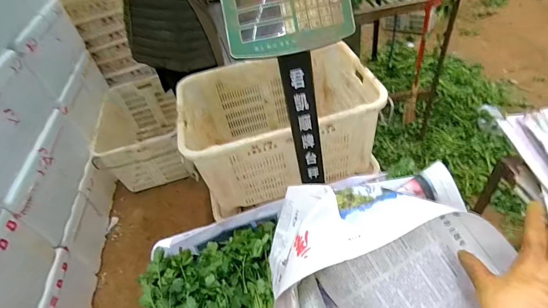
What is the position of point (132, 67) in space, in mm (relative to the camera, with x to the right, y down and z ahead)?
(-978, -595, 2223)

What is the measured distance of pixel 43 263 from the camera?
1.10 m

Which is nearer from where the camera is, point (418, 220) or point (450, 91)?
point (418, 220)

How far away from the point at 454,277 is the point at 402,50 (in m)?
2.34

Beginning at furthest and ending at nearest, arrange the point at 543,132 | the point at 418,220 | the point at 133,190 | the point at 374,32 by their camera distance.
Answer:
the point at 374,32 → the point at 133,190 → the point at 543,132 → the point at 418,220

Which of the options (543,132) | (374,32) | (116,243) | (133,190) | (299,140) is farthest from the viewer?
(374,32)

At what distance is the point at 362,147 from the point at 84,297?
49.57 inches

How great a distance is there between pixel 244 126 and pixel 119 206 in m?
0.83

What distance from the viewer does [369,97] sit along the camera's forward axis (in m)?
1.12

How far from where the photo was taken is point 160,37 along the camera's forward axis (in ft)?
4.34

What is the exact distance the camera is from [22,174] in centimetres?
111.0

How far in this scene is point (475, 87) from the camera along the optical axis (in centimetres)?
202.5

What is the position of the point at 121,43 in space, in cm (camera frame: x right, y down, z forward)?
(-102.4, -73.9, 215.4)

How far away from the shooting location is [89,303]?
4.367ft

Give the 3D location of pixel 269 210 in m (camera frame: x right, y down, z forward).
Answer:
(-0.008, 0.117, 0.668)

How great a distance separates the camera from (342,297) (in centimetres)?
50.5

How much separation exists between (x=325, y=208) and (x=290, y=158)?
1.949 ft

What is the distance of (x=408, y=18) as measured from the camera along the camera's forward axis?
242.0cm

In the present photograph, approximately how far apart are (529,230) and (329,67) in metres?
1.14

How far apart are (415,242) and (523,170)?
0.30 metres

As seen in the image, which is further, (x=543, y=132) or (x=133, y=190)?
(x=133, y=190)

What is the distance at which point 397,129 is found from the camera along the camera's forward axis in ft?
6.23

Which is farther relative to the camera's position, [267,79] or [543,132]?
[267,79]
